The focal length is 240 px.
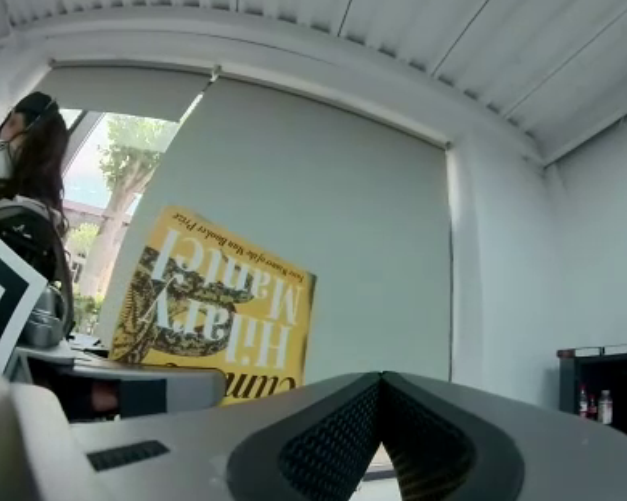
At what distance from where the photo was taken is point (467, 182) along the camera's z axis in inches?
52.59

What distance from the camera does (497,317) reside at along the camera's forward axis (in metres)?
0.986

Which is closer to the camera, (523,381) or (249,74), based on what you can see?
(523,381)

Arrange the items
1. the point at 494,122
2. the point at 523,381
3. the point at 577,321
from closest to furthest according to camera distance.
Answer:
the point at 523,381, the point at 577,321, the point at 494,122

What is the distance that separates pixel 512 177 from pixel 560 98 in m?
0.817

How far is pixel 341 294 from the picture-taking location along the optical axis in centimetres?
117.7

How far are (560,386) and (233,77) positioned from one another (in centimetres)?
288.2

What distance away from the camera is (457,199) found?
139.9cm

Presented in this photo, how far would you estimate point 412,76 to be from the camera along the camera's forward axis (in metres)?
1.371

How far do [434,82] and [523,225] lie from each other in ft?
4.025

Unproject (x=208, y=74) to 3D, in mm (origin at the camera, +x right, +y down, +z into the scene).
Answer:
(-786, -1185, 1487)

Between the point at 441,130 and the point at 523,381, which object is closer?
the point at 523,381

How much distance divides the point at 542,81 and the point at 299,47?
175.6 cm

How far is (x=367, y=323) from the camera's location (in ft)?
3.765

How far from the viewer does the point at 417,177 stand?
1.485m

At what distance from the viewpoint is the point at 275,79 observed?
4.854 feet

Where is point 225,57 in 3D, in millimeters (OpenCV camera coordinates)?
(-648, -1254, 1394)
